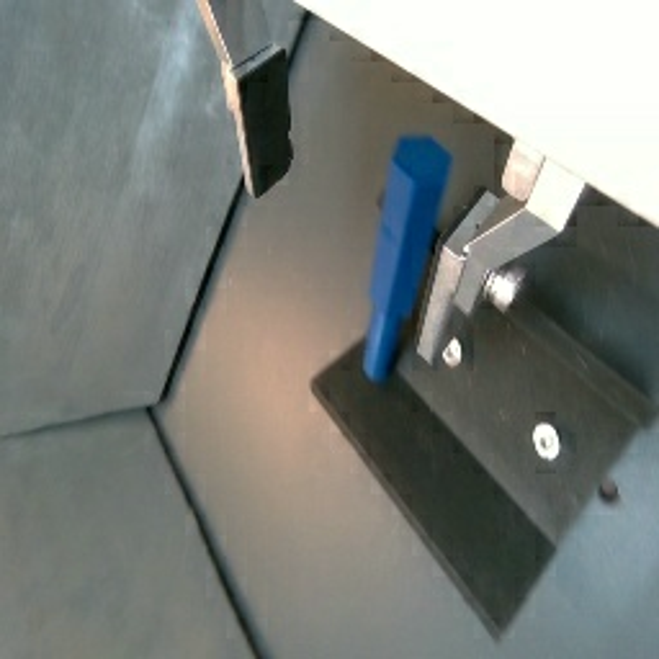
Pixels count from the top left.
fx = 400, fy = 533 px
Is the camera more than 7 cm away from pixel (619, 492)?

yes

Which one is more in the foreground, pixel (333, 65) or pixel (21, 366)?

pixel (333, 65)

Which one is more in the foreground, pixel (590, 292) or pixel (294, 379)?

pixel (590, 292)

